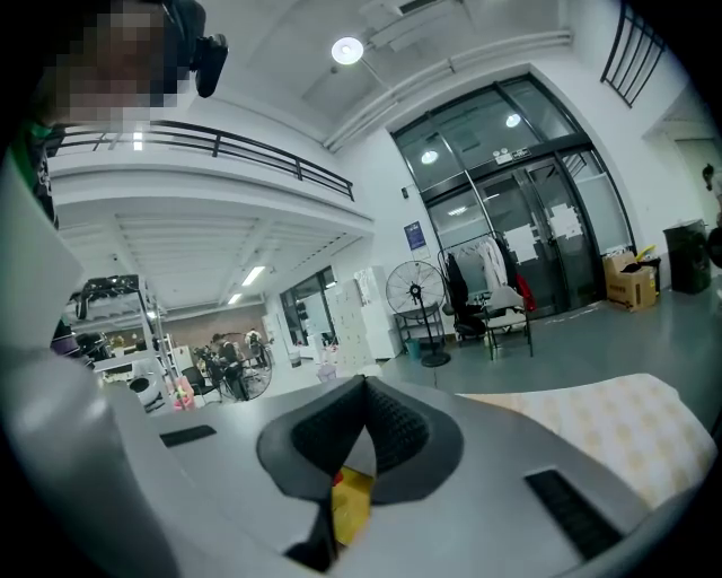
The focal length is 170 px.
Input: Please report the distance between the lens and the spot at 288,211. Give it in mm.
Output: ~1909 mm
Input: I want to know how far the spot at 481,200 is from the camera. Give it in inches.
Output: ~96 in
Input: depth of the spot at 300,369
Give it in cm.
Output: ~432 cm
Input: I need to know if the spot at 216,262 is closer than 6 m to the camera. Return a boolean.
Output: True
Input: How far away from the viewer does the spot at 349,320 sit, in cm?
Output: ~359 cm
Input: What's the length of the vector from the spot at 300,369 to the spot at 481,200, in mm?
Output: ~5669 mm
